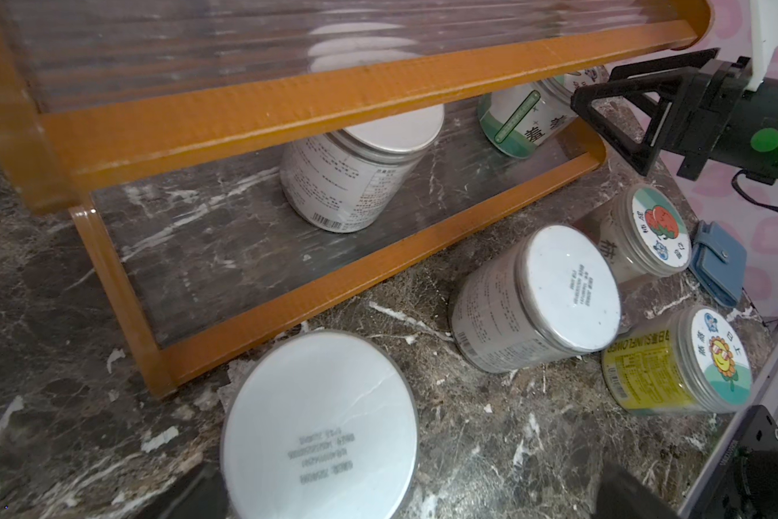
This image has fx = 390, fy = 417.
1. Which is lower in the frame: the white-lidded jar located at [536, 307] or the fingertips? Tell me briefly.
The fingertips are lower in the frame.
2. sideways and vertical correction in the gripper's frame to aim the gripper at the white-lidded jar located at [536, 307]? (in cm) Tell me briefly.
It's 8.2 cm to the right and 4.4 cm down.
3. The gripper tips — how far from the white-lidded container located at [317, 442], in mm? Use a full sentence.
The white-lidded container located at [317, 442] lies roughly 79 mm from the fingertips.
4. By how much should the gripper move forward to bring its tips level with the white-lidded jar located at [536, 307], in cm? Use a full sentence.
The approach depth from the fingertips to the white-lidded jar located at [536, 307] is about 14.3 cm.
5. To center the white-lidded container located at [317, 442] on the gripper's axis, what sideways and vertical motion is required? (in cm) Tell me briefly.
It's 3.7 cm to the left and 4.7 cm down.
